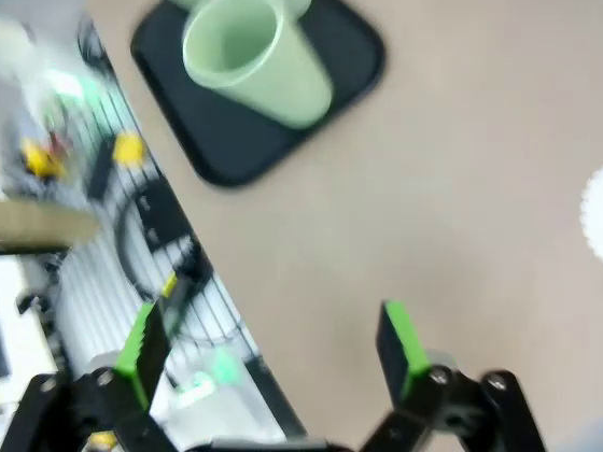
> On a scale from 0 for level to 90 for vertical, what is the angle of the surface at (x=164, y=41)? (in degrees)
0 deg
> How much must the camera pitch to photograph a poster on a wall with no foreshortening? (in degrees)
70 deg
